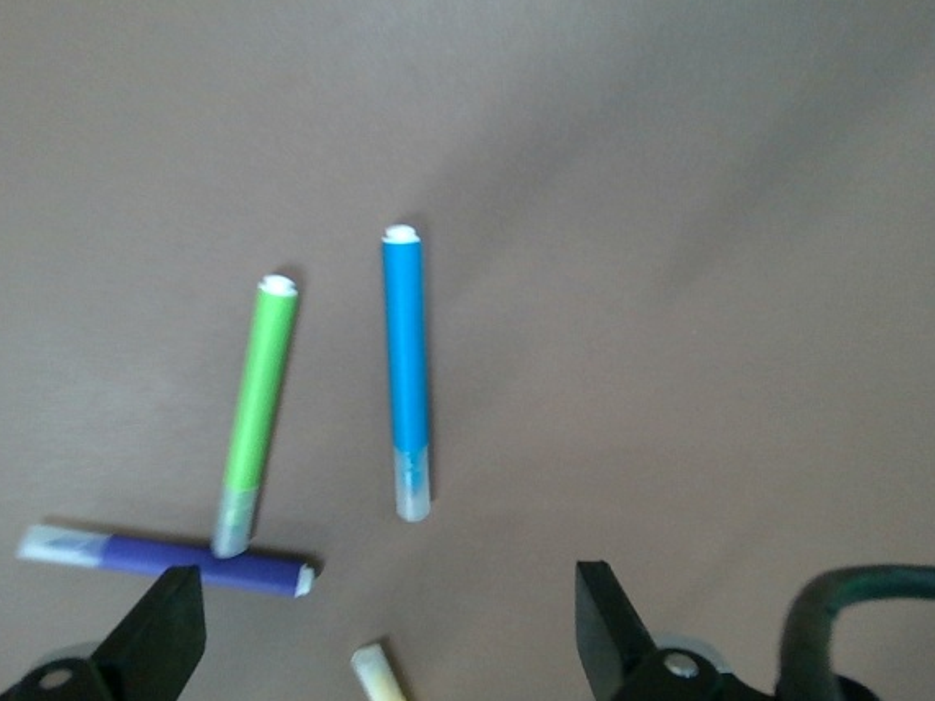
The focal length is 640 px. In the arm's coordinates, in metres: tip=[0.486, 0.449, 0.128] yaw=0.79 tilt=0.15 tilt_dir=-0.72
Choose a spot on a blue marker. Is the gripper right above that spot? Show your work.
Blue marker: pixel (408, 370)
Where the gripper would land: (400, 411)
Gap right in the picture ≈ 0.004 m
Gap up in the picture ≈ 0.019 m
Picture right, in the arm's axes = (cos(yaw), sin(yaw)) = (cos(0.79), sin(0.79)) = (0.704, 0.710)
Picture up, in the arm's axes = (-sin(yaw), cos(yaw)) = (-0.710, 0.704)
Move = gap right * picture right + gap up * picture up = 0.004 * (0.704, 0.710) + 0.019 * (-0.710, 0.704) = (-0.011, 0.016) m
Target = tip + move = (0.486, 0.449) + (-0.011, 0.016) = (0.475, 0.465) m
Length of the move = sqrt((-0.011)^2 + 0.016^2) = 0.019 m
Lined up (within 0.02 m)? 0.019 < 0.02, so yes
